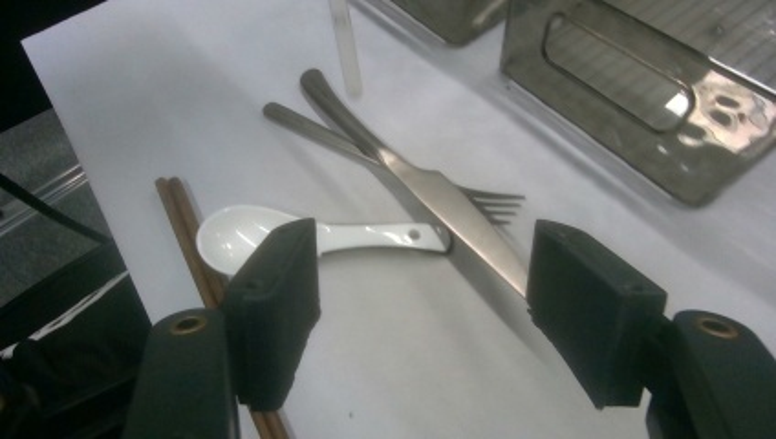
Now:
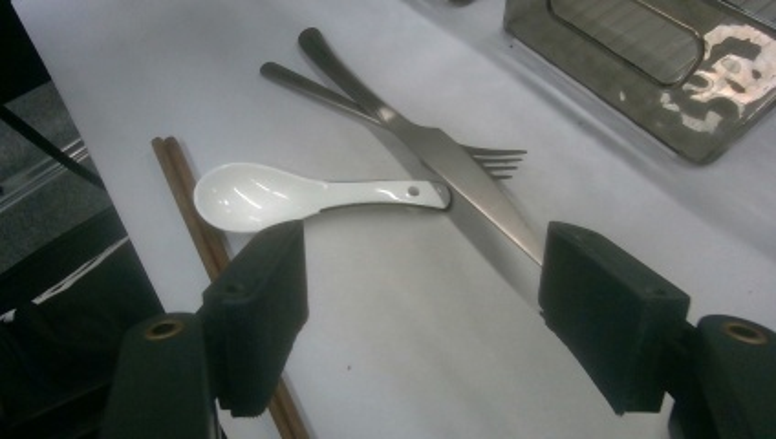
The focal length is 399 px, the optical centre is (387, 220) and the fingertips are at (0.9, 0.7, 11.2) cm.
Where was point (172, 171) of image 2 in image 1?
[176, 211]
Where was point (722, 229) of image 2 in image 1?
[720, 272]
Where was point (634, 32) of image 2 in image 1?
[624, 79]
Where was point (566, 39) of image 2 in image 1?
[559, 82]
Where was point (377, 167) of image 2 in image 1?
[379, 210]
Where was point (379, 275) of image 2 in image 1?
[381, 319]
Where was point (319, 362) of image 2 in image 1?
[321, 408]
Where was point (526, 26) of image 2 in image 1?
[521, 68]
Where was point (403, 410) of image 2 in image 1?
out of view
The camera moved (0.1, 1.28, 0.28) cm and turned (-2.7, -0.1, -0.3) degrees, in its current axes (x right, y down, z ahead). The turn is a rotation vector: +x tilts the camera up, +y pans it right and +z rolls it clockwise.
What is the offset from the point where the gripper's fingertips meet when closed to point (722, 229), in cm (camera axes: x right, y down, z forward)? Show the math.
Match in image 1: (720, 272)
Lens distortion: small
Without the rotation = (720, 272) rotated by (2.7, 0.1, 0.3) degrees = (719, 255)
Parallax in y = 255 - 229 = 26 px
Pixels from centre = 255 - 220 = 35 px
Depth = (focal length * move down - pixels from centre * move ahead) / parallax = (399 * 1.28 - 35 * 0.28) / 26 = (510.72 - 9.8) / 26 = 500.92 / 26 = 19.3 cm
Right of the camera ≈ 16.4 cm
Down from the camera ≈ 0.5 cm
Offset = (right, down, depth) - fingertips = (16.4, 0.5, 19.3) - (0.9, 0.7, 11.2) = (15.5, -0.2, 8.1) cm
Would the fingertips close on that exact spot? no
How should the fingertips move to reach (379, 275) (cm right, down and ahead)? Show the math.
Match in image 1: (381, 319)
Lens distortion: small
Without the rotation = (381, 319) rotated by (2.7, 0.1, 0.3) degrees = (381, 299)
Parallax in y = 299 - 275 = 24 px
Pixels from centre = 299 - 220 = 79 px
Depth = (focal length * move down - pixels from centre * move ahead) / parallax = (399 * 1.28 - 79 * 0.28) / 24 = (510.72 - 22.12) / 24 = 488.6 / 24 = 20.4 cm
Right of the camera = (x - centre x) * depth / focal length = (379 - 387) * 20.4 / 399 = -0.4 cm
Down from the camera = (y - centre y) * depth / focal length = (275 - 220) * 20.4 / 399 = 2.8 cm
Offset = (right, down, depth) - fingertips = (-0.4, 2.8, 20.4) - (0.9, 0.7, 11.2) = (-1.3, 2.1, 9.2) cm
Would the fingertips close on that exact spot? no
